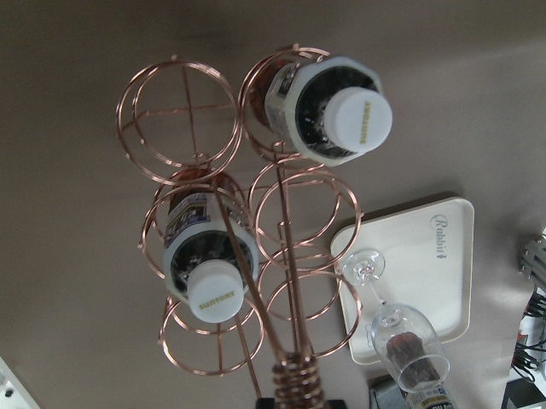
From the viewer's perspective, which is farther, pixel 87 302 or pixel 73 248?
pixel 87 302

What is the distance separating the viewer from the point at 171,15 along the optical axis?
41.5 cm

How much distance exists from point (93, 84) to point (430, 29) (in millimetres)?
389

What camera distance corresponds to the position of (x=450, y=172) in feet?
1.882

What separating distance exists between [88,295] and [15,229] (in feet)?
0.472

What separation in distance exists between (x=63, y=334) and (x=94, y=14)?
19.40 inches

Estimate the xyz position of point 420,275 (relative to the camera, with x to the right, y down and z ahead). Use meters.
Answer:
(0.253, 0.119, 0.684)

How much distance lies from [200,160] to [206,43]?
0.470 ft

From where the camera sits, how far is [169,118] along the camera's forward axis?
47.6cm

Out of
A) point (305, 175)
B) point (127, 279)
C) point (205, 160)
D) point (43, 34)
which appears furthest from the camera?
point (127, 279)

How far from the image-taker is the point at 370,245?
0.629 metres

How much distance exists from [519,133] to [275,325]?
1.597 feet

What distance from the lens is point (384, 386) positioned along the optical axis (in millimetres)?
829

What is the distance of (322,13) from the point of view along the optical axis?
434 millimetres

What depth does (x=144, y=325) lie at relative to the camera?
656mm

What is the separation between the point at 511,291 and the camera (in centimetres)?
74.4

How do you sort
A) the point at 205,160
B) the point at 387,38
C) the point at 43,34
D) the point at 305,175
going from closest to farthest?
the point at 43,34, the point at 387,38, the point at 205,160, the point at 305,175

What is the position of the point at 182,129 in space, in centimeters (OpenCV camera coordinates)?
(-11.2, -9.4, 48.6)

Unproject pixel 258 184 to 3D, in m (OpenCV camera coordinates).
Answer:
(-0.021, -0.031, 0.544)

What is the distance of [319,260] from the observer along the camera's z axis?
0.634m

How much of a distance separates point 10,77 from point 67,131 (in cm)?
7.7

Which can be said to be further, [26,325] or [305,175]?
[26,325]

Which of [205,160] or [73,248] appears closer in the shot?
[205,160]
